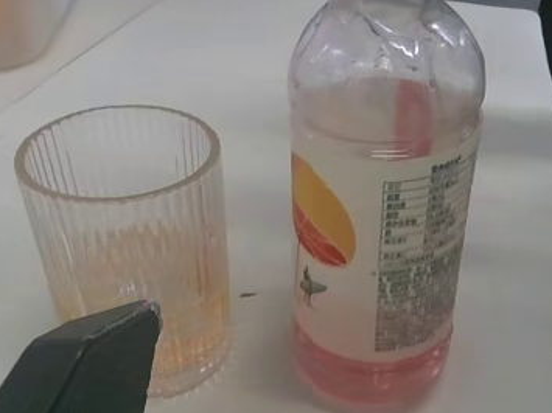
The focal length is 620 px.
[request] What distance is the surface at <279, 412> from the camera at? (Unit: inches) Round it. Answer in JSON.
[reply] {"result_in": 9}
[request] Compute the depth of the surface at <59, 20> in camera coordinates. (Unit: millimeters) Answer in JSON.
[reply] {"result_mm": 588}
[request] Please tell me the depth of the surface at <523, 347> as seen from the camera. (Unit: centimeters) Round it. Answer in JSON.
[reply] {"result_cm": 25}
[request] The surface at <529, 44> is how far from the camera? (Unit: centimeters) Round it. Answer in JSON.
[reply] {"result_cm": 57}
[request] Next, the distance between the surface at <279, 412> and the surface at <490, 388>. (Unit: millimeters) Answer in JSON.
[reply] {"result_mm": 85}
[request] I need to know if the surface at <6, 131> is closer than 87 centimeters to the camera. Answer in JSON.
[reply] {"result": true}
